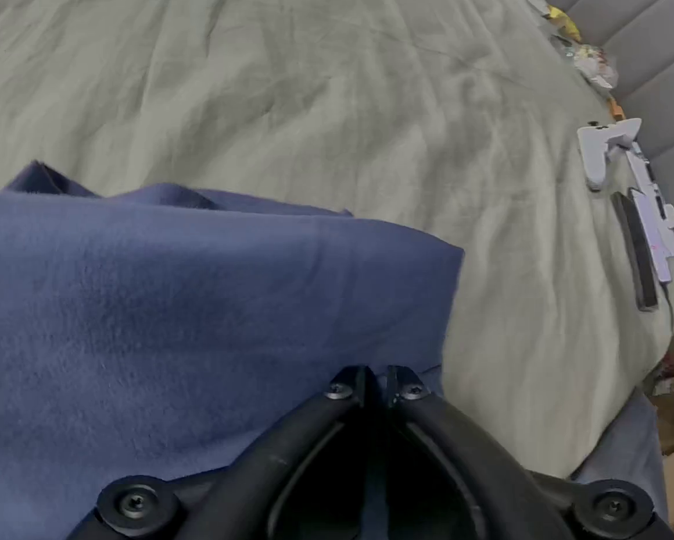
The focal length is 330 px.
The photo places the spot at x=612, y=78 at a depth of 0.41 meters.
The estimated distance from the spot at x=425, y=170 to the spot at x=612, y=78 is 0.61 meters.
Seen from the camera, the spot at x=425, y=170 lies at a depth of 0.19 meters.
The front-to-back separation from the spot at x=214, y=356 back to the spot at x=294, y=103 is 0.06 meters.
